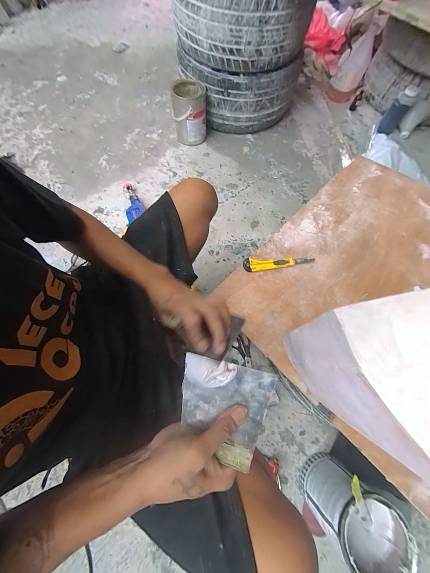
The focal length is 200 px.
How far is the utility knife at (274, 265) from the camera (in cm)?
55.7
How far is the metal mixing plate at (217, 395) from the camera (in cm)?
23.3
